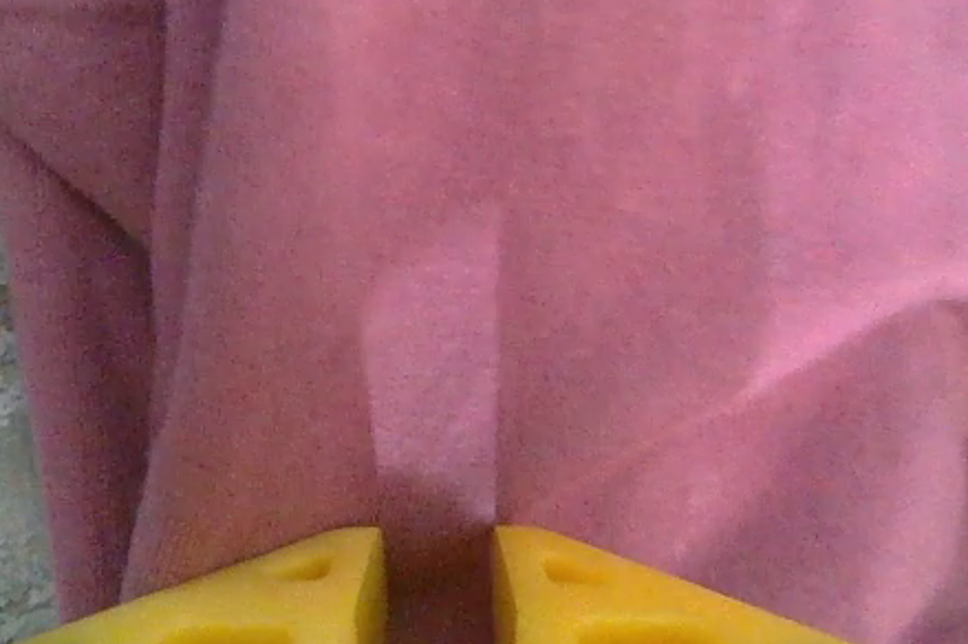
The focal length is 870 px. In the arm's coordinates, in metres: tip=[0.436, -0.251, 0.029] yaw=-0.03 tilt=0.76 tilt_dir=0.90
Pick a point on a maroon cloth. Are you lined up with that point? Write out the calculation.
Maroon cloth: pixel (572, 129)
Where the gripper would land if lowered straight down: (435, 576)
Error right in the image ≈ 0.012 m
Error up in the image ≈ 0.048 m
Image right, in the arm's axes = (cos(yaw), sin(yaw)) = (cos(-0.03), sin(-0.03)) = (1.000, -0.030)
Image up, in the arm's axes = (-sin(yaw), cos(yaw)) = (0.030, 1.000)
Move = error right × image right + error up × image up = 0.012 × (1.000, -0.030) + 0.048 × (0.030, 1.000) = (0.013, 0.048) m
Goal = tip + move = (0.436, -0.251) + (0.013, 0.048) = (0.449, -0.203) m
Length of the move = √(0.013² + 0.048²) = 0.050 m
Lined up (within 0.02 m)? 0.050 ≥ 0.02, so no
